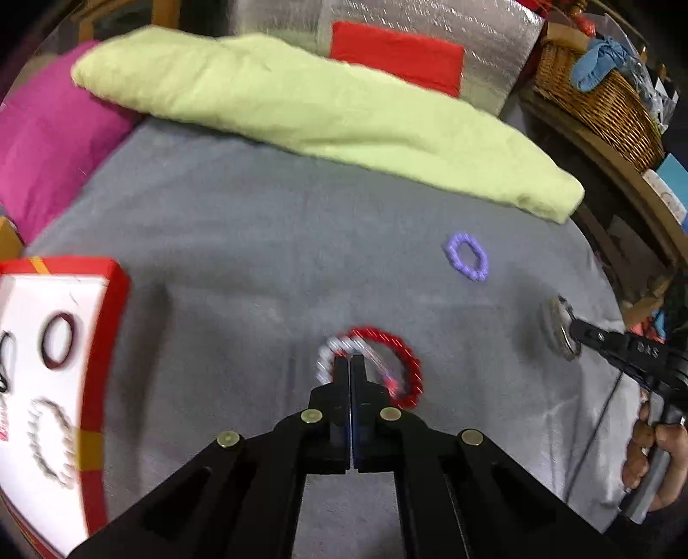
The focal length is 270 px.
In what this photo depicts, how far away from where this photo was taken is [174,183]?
0.738 ft

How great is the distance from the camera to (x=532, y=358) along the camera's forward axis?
19.9cm

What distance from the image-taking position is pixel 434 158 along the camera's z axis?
31.2 cm

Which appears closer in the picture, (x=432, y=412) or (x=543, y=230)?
(x=432, y=412)

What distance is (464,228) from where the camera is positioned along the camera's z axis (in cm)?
28.1

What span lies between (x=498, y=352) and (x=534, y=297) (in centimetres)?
11.1

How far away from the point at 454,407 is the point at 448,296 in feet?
0.31

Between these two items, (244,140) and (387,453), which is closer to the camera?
(387,453)

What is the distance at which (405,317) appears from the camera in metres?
0.20

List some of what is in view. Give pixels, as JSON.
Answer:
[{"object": "red-and-white bracelet", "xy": [402, 369]}]

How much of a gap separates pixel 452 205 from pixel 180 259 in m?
0.31

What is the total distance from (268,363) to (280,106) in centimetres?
27.0

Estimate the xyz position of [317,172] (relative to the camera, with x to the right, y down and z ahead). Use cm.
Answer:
(-2.9, -14.1, 28.0)

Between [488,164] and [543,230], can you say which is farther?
[543,230]

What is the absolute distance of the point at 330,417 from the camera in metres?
0.08

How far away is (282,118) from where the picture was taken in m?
0.25

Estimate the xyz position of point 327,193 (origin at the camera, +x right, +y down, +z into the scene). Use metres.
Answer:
(-0.017, -0.105, 0.260)

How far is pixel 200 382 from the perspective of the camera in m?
0.14
